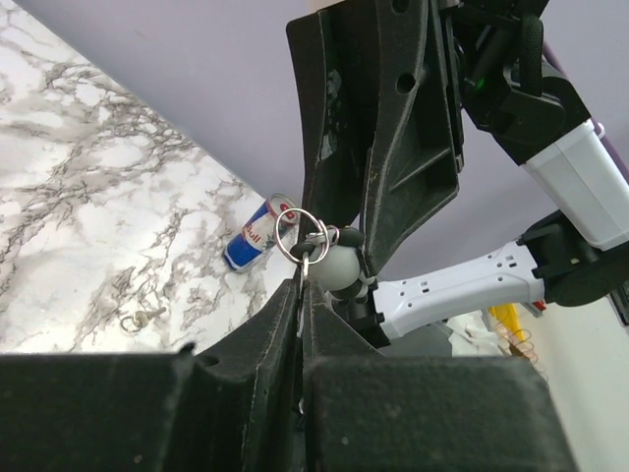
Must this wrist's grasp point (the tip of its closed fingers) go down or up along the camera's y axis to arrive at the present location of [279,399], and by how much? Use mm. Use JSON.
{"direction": "down", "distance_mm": 20}

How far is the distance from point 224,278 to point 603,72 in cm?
63.4

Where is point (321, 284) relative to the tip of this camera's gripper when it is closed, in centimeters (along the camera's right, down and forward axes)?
(0.8, -0.1, 0.5)

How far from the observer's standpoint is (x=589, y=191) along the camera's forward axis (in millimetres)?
331

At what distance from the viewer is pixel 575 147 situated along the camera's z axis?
0.294 m

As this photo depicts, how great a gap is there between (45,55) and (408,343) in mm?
790

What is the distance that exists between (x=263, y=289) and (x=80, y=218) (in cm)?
26.8

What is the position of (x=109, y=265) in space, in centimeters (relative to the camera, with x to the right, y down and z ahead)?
(-25.0, 2.9, 46.1)

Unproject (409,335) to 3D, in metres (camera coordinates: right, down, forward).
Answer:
(0.185, 0.191, 0.772)

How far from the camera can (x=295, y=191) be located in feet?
2.522

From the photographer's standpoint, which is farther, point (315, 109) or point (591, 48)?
point (591, 48)

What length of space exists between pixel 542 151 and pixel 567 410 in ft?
8.097

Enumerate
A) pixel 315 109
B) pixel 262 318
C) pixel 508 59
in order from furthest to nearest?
1. pixel 508 59
2. pixel 315 109
3. pixel 262 318

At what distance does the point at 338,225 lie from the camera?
186mm

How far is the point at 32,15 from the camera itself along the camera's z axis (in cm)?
63.1

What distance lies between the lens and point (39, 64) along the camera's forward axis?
57.0cm

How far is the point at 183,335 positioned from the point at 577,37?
0.672 metres

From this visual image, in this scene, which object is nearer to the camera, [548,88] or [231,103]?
[548,88]

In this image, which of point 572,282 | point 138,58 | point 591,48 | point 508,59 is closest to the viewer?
point 508,59

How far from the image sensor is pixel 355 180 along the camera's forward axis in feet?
0.652

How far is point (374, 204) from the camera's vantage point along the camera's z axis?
0.522 feet

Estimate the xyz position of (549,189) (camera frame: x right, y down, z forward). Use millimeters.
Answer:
(202, -44, 330)

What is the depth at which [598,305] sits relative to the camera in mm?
2389

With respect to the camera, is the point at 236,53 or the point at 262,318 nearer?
the point at 262,318

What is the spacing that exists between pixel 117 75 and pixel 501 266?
0.689 m

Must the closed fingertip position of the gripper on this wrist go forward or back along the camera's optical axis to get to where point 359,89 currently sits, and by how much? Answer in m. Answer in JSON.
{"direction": "forward", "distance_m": 0.038}

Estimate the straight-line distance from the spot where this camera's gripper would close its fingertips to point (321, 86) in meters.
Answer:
0.097
